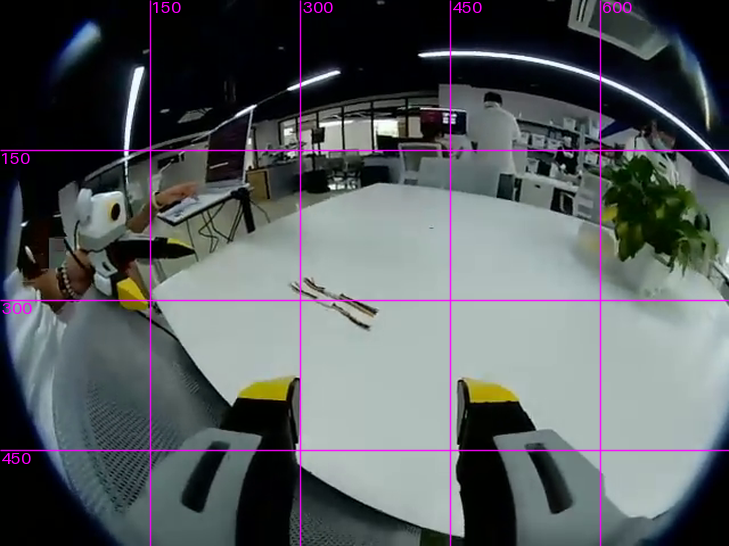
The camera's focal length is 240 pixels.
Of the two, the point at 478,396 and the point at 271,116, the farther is the point at 271,116.
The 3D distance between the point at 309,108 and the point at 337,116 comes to 0.8 m.
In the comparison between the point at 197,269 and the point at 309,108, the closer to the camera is the point at 197,269.
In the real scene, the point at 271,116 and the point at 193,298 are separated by 6.6 m, point to point.
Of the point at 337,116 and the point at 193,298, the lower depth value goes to the point at 193,298.
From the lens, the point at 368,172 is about 4.4 m away.
